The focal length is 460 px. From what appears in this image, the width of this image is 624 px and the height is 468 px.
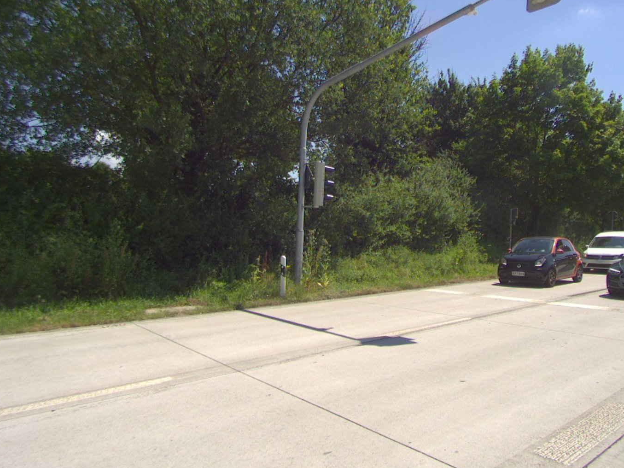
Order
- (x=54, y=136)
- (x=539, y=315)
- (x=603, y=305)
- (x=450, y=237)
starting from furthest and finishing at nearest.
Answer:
1. (x=450, y=237)
2. (x=54, y=136)
3. (x=603, y=305)
4. (x=539, y=315)

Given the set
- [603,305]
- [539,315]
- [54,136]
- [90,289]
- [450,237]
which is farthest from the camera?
[450,237]

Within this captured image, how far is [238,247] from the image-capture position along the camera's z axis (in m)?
14.5

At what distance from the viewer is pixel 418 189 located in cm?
2018

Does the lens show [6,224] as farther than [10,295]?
Yes

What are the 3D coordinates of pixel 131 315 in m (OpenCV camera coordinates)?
(-3.36, 1.46, 8.68)

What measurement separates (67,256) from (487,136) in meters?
24.2

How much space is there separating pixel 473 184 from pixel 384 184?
6.20m

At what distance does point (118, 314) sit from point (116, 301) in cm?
83

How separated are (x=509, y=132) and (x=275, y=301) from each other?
74.9 feet

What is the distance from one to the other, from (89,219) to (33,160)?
3.49 metres

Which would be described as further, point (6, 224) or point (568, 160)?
point (568, 160)

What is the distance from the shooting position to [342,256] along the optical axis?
16600mm

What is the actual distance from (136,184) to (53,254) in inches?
228

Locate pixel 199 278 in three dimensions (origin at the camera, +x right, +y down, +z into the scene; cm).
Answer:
(-303, 117, 1251)

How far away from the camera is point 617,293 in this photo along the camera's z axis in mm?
11832

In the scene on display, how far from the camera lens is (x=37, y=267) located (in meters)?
9.86

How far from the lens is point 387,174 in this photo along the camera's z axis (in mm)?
18898

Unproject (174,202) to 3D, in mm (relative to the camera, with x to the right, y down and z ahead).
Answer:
(-3899, -846, 13117)

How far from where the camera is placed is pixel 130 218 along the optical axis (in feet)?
41.0

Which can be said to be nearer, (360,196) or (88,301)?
(88,301)

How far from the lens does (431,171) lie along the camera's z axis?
902 inches

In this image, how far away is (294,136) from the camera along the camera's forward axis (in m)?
15.5
